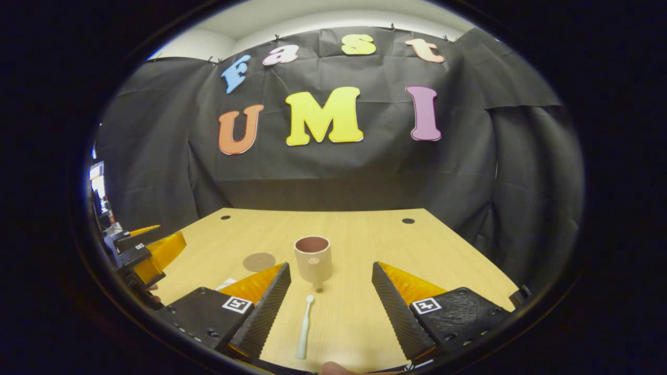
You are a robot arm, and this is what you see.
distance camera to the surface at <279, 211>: 0.792 metres.
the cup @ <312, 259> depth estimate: 0.283 metres.
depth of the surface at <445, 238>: 0.430 metres.
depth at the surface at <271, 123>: 0.758 metres.
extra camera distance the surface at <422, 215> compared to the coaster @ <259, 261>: 0.240 metres.
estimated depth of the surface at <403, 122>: 0.620 metres.
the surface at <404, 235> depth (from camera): 0.496 metres.
